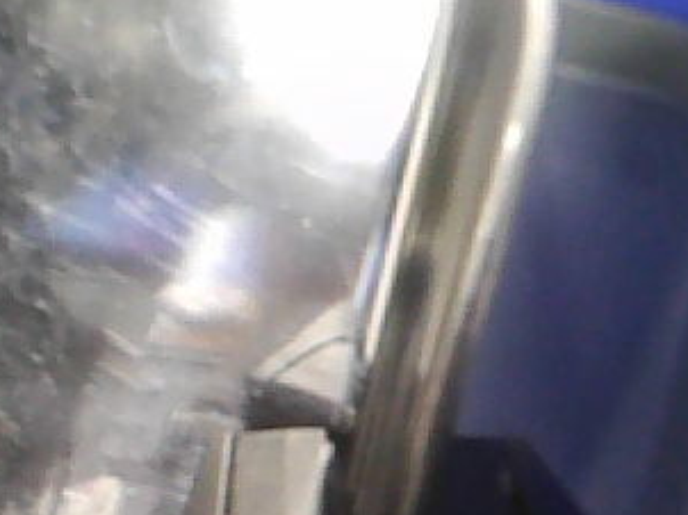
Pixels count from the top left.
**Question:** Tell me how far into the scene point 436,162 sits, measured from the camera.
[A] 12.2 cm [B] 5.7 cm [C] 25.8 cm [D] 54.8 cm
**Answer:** [A] 12.2 cm

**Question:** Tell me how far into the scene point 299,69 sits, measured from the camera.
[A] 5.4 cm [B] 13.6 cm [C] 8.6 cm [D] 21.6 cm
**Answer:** [B] 13.6 cm

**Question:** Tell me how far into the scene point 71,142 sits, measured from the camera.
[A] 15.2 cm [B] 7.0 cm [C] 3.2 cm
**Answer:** [A] 15.2 cm

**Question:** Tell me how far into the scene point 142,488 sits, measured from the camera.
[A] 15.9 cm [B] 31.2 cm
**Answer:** [A] 15.9 cm

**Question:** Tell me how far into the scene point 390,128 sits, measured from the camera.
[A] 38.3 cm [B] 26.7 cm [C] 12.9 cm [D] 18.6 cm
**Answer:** [C] 12.9 cm

